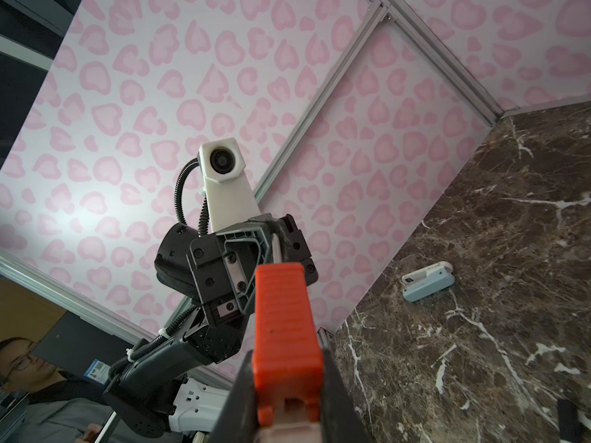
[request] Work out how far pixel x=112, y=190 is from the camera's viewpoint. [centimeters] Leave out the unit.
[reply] 62.3
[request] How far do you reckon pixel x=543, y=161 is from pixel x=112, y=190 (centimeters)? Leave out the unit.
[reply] 94.2
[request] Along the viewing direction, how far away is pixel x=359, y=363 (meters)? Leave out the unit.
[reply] 0.570
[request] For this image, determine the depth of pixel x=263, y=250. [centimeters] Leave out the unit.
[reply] 15.1
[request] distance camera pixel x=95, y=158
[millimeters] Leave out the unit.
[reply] 605
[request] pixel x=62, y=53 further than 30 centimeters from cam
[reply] Yes.
